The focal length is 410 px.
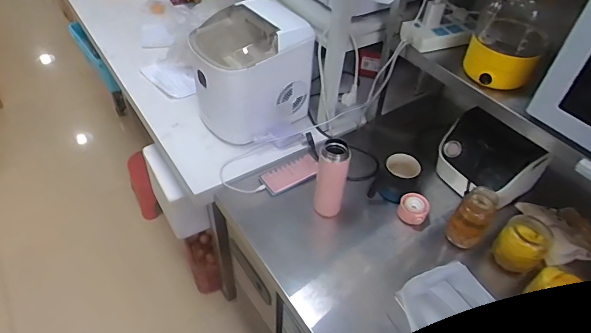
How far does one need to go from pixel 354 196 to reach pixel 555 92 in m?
0.494

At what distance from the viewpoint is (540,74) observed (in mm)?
756

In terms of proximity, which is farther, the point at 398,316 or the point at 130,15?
the point at 130,15

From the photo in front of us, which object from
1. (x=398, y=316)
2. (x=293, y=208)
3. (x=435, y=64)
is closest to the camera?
(x=398, y=316)

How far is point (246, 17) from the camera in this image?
1112mm

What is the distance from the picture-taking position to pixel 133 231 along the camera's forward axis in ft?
5.621

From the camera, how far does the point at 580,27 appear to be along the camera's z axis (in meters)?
0.690

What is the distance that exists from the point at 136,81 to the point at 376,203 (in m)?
0.862

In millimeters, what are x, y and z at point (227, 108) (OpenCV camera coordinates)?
(-173, -146, 1024)

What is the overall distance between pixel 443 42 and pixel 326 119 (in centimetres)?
37.2

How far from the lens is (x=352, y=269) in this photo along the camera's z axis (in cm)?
86.7

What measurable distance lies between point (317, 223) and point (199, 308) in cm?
100.1

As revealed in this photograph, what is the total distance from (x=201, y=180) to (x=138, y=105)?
15.00 inches

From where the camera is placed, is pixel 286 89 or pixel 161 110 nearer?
pixel 286 89

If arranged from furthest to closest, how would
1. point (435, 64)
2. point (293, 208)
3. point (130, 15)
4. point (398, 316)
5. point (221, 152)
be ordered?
1. point (130, 15)
2. point (221, 152)
3. point (293, 208)
4. point (435, 64)
5. point (398, 316)

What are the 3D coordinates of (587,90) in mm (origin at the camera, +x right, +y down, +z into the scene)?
(553, -144, 768)

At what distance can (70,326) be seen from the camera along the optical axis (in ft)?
5.125

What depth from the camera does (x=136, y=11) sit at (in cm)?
170.0

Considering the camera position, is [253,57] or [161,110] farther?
[161,110]

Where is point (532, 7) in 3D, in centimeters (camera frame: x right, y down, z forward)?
(42.0, -28.1, 71.7)

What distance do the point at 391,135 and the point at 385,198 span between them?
0.246m

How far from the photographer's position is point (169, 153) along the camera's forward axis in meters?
1.089

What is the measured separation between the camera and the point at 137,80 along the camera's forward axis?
131.5 centimetres
